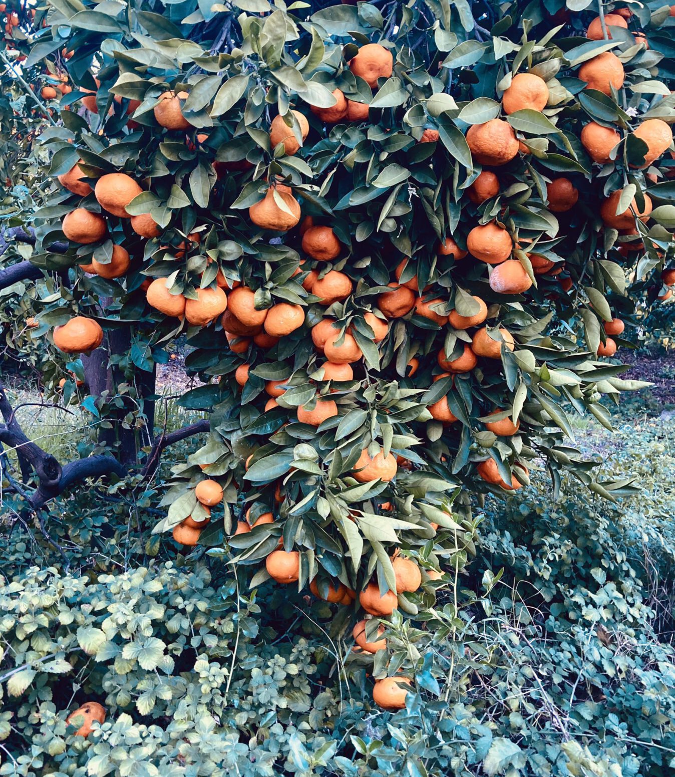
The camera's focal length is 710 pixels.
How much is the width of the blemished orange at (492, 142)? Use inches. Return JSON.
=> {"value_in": 2.8}
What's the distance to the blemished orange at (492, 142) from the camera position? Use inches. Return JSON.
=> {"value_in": 37.5}
